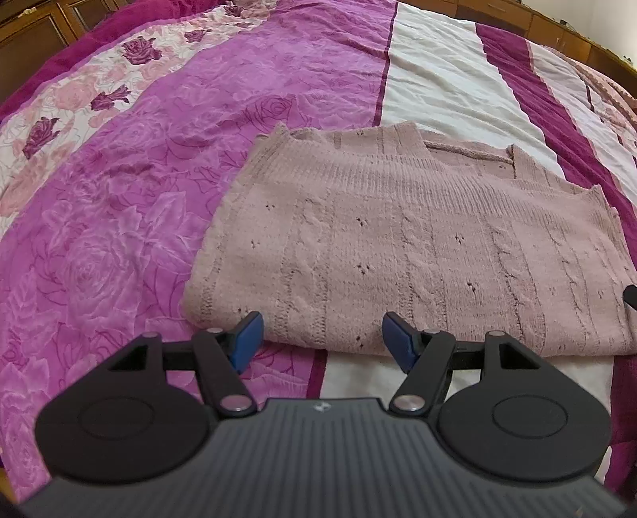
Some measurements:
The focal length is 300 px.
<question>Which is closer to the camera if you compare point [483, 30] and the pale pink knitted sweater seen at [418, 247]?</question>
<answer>The pale pink knitted sweater seen at [418, 247]</answer>
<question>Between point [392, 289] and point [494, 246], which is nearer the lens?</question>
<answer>Point [392, 289]</answer>
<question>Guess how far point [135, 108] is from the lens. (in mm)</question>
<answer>~388 mm</answer>
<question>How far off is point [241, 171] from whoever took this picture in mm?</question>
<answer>~265 mm</answer>
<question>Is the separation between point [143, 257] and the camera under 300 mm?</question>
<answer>Yes</answer>
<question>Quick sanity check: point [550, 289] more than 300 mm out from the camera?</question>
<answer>No</answer>
